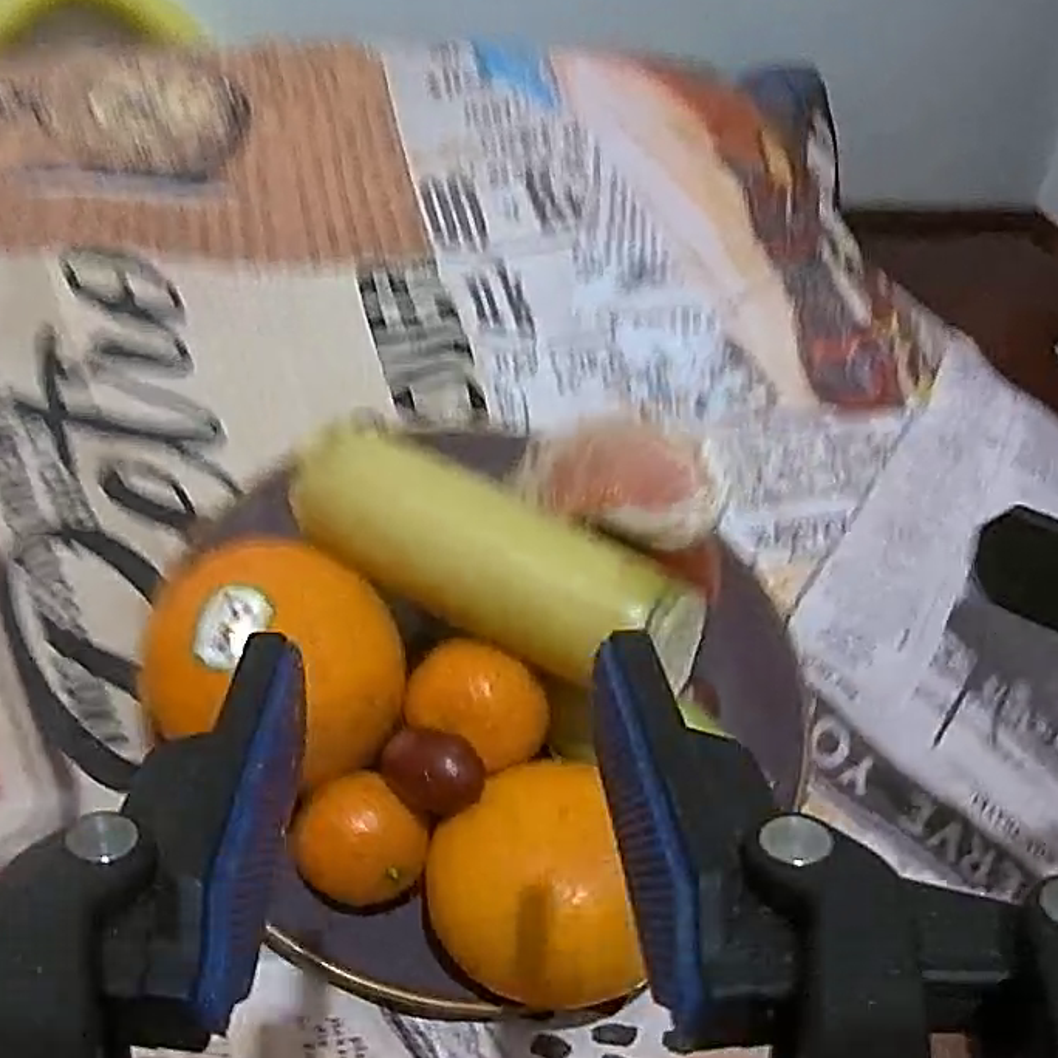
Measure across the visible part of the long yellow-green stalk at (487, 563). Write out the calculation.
True size ~ 3.7 cm
Edges: (454, 628), (522, 495)
Size in the image = sqrt((522 - 454)**2 + (628 - 495)**2) = 149 px
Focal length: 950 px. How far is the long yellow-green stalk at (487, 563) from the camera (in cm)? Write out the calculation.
Distance from the camera = focal length * true size / size in the image = 950 * 3.7 / 149 = 23.6 cm
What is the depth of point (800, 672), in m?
0.269
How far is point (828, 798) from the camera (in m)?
0.261
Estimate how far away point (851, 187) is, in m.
1.762
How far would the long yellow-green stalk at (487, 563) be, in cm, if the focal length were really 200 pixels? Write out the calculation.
Distance from the camera = focal length * true size / size in the image = 200 * 3.7 / 149 = 5.0 cm
